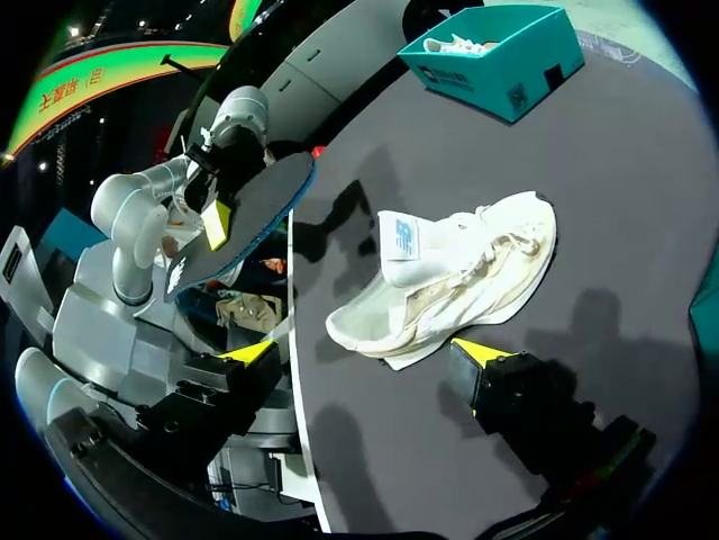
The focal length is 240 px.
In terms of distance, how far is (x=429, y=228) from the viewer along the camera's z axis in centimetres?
19.4

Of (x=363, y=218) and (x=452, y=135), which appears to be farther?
(x=363, y=218)

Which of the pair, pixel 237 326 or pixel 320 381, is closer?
pixel 320 381

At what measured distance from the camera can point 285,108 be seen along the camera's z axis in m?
2.019

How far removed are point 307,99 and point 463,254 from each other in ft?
8.295

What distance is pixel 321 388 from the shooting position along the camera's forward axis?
15.42 inches

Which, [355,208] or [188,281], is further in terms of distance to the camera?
[355,208]

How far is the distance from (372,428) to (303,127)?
8.720 ft

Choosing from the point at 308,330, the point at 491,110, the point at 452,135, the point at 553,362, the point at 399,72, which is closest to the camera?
the point at 553,362

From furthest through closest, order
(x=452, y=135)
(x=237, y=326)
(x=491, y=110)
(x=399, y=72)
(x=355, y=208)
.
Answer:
(x=399, y=72) → (x=237, y=326) → (x=355, y=208) → (x=452, y=135) → (x=491, y=110)

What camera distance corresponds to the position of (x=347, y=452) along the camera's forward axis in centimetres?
28.9

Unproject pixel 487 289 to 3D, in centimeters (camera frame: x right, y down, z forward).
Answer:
(12.0, 3.0, 21.0)

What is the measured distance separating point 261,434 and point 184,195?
2.379 feet

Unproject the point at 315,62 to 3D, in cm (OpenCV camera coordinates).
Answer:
(-48.3, -191.9, 171.2)

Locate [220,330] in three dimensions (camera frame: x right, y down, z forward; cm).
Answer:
(-72.8, 36.2, 101.3)

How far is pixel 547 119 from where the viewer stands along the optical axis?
0.254m

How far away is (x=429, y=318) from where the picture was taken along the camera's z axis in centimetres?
21.5

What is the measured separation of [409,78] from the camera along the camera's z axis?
66.5 centimetres

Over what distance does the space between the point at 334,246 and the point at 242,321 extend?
59.75 inches

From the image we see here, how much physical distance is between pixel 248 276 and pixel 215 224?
4.299 feet

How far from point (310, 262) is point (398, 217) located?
0.447 m

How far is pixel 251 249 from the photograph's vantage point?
0.526 ft

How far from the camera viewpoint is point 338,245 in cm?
53.2
